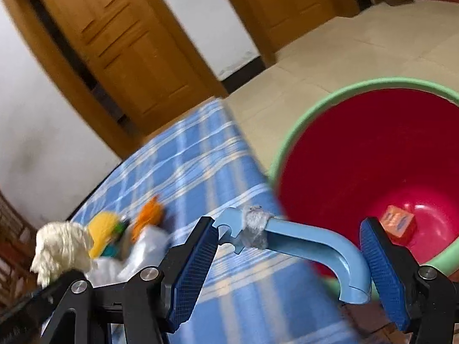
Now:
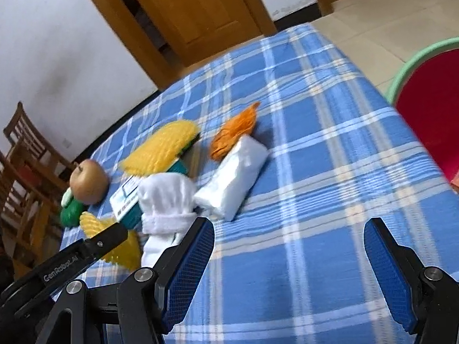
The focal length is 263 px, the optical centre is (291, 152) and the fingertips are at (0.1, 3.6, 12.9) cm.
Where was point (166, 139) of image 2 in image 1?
[94, 231]
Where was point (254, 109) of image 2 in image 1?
[154, 202]
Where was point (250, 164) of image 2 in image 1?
[154, 249]
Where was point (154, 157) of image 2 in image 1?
[90, 245]
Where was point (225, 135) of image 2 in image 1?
[137, 225]
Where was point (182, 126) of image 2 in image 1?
[104, 219]
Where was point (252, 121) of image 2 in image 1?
[152, 213]
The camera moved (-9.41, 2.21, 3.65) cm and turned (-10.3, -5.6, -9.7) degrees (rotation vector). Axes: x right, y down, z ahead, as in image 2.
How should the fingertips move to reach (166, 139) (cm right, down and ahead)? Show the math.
Match in image 1: (94, 231)
Lens distortion: too large to triangulate
Depth by eye ~ 23.8 cm
Right of the camera ~ -12.3 cm
Down from the camera ~ -1.3 cm
From the fingertips = (right, down, depth) - fingertips = (-12.3, -1.3, 23.8) - (0.1, 3.6, 12.9) = (-12.4, -4.9, 10.9) cm
Between the fingers? no
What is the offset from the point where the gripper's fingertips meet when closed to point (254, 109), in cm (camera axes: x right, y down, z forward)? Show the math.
Match in image 1: (154, 202)
Lens distortion: too large to triangulate
Depth by eye ~ 23.5 cm
Right of the camera = (x - centre x) * depth / focal length = (254 - 291) * 23.5 / 263 = -3.3 cm
Down from the camera = (y - centre y) * depth / focal length = (109 - 152) * 23.5 / 263 = -3.8 cm
From the fingertips = (right, down, depth) - fingertips = (-3.3, -3.8, 23.5) - (0.1, 3.6, 12.9) = (-3.4, -7.4, 10.6) cm
Between the fingers? no
